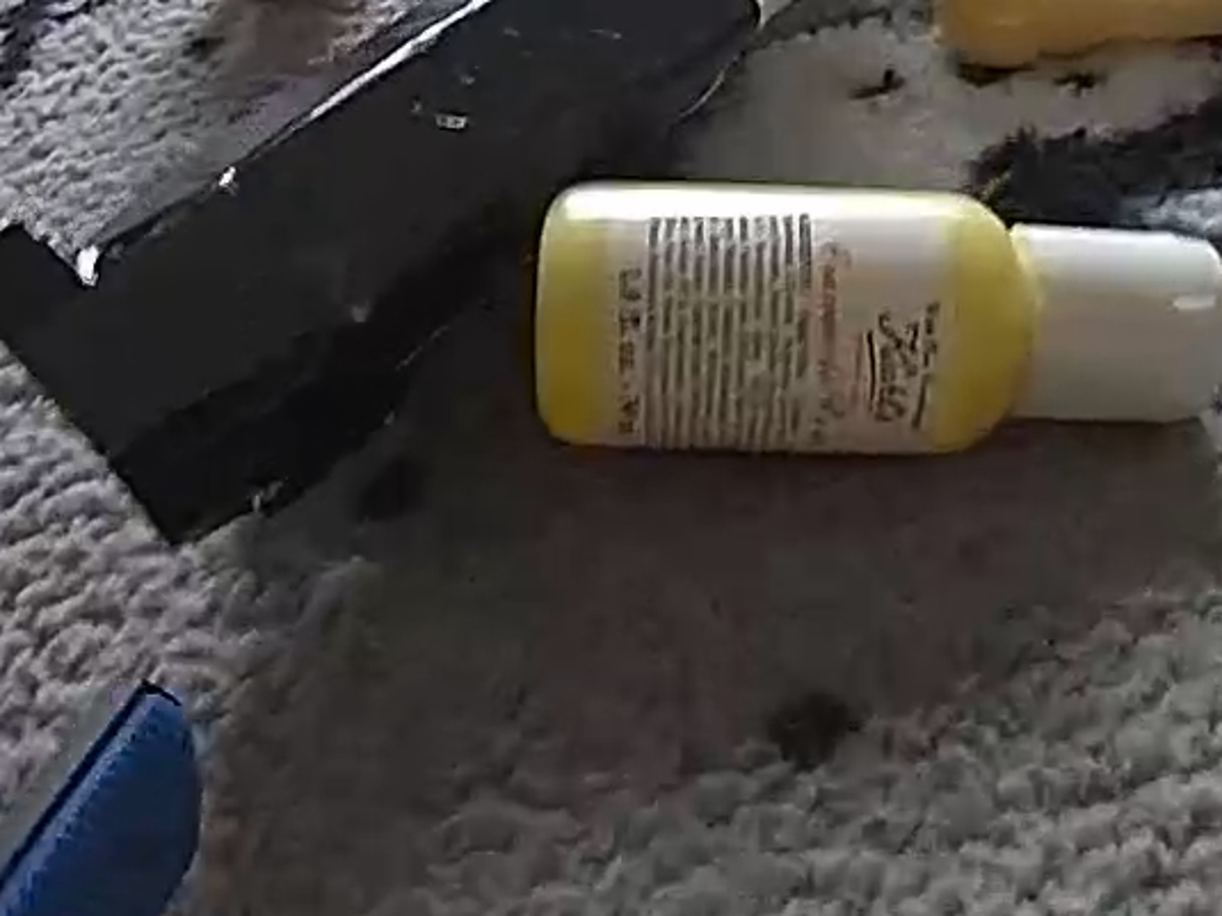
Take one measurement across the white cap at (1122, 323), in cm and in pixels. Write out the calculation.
Actual span ≈ 2.2 cm
Edges: (1122, 231), (1122, 421)
Apparent span = 421 - 231 = 190 px
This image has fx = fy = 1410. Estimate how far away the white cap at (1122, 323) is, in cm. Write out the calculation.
Distance from the camera = focal length × actual span / apparent span = 1410 × 2.2 / 190 = 16.3 cm
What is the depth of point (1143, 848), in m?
0.129
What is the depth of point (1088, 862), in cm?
12.9
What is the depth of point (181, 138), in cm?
23.1
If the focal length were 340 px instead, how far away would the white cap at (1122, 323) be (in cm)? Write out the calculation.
Distance from the camera = focal length × actual span / apparent span = 340 × 2.2 / 190 = 3.9 cm
